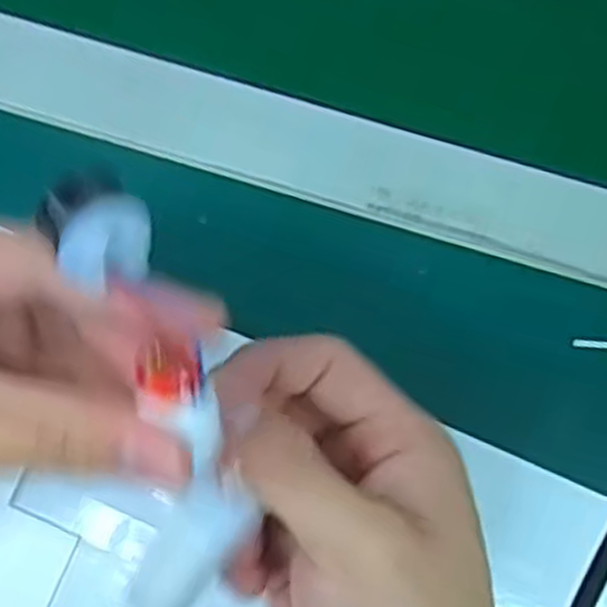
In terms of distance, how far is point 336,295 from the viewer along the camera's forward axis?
1.128 feet

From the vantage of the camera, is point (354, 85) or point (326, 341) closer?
point (326, 341)

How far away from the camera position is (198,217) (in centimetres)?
34.4

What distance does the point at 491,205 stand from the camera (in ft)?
1.178

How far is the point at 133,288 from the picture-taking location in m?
0.185

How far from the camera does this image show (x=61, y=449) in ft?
0.599

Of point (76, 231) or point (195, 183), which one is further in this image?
point (195, 183)

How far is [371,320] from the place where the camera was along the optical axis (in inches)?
13.40

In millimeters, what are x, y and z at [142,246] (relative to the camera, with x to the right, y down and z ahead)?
(-35, -12, 182)

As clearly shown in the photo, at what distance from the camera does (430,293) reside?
1.118 feet

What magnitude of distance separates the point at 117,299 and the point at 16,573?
169mm

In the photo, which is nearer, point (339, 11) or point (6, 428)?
point (6, 428)

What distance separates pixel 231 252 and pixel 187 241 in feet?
0.061

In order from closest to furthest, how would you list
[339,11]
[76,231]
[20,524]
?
1. [76,231]
2. [20,524]
3. [339,11]

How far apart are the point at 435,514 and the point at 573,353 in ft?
0.458

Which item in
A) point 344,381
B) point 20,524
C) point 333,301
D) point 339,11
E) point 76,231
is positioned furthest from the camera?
point 339,11

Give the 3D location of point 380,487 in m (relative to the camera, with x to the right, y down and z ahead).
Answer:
(0.021, 0.051, 0.231)

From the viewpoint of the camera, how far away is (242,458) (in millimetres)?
213

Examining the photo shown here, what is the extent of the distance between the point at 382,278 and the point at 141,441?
17.9cm

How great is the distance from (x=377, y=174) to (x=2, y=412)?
8.46 inches

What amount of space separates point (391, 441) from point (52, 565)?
0.150m

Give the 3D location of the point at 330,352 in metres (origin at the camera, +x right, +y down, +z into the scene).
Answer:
(0.008, 0.014, 0.244)

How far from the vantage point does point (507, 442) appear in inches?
12.93
